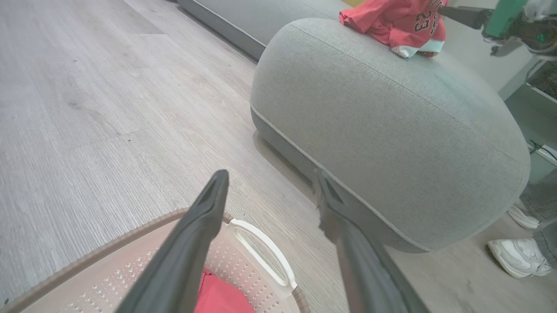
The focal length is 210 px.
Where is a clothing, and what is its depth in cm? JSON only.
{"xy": [401, 22], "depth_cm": 40.9}
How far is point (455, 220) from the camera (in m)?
0.357
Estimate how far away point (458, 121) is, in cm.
33.1
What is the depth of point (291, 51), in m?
0.462
